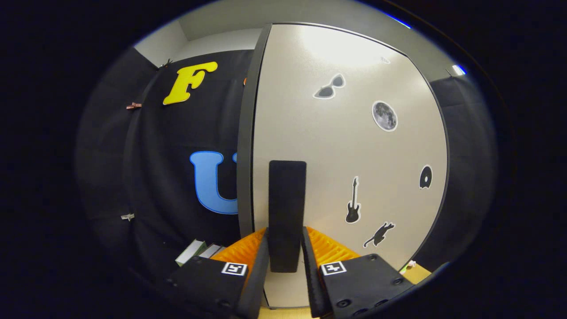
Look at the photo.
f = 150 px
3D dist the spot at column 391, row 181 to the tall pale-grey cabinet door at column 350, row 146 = 7 cm
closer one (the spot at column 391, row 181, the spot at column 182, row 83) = The spot at column 391, row 181
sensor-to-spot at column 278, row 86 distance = 13 cm
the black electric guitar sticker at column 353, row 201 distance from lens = 14 cm
